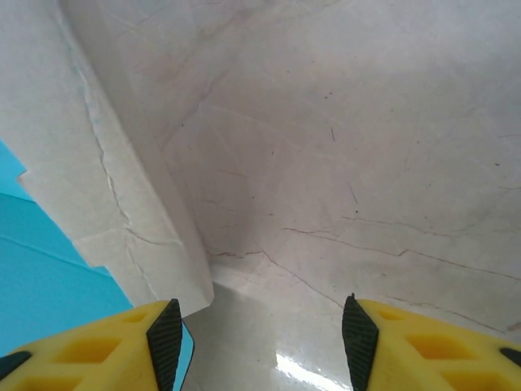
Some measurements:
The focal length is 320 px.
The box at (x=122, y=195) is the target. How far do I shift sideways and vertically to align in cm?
left by 4.4 cm; up by 2.8 cm

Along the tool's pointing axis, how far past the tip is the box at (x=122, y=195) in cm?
roughly 2.3 cm

